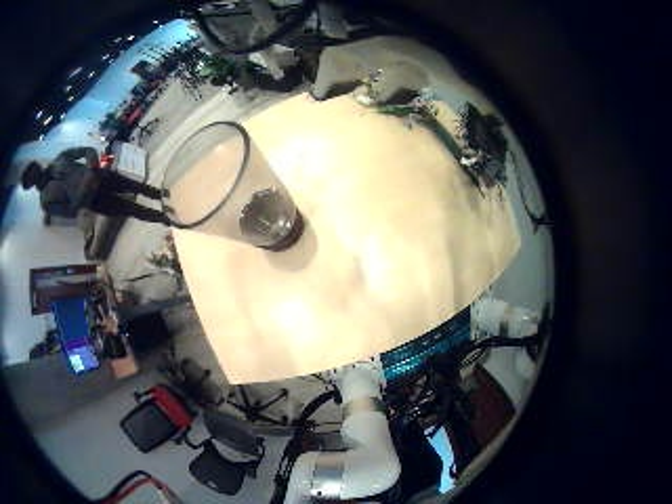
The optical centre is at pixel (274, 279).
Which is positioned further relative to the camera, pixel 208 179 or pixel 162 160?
pixel 162 160

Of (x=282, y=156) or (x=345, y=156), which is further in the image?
(x=282, y=156)

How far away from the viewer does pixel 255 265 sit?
39.0 cm

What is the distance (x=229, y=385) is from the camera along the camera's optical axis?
139.3cm

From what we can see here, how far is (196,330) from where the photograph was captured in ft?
4.787

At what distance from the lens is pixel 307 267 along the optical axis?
348 mm

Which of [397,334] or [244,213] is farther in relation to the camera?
[397,334]

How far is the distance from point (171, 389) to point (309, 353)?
60.85 inches

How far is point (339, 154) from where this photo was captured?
297 mm

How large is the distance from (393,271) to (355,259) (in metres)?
0.089

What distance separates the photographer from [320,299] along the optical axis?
1.130 feet

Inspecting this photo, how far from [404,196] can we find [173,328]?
211.7 cm

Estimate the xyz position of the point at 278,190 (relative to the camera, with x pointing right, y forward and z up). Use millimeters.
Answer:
(6, 175, 109)

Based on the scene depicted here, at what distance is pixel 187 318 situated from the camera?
148.3 centimetres

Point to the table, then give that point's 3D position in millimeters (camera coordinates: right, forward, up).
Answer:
(389, 242), at (248, 284, 79)

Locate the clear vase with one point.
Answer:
[227, 179]

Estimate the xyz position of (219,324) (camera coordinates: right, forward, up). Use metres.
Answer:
(-0.161, 0.443, -0.134)

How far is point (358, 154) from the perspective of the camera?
282 mm

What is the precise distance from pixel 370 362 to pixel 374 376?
1.92 inches
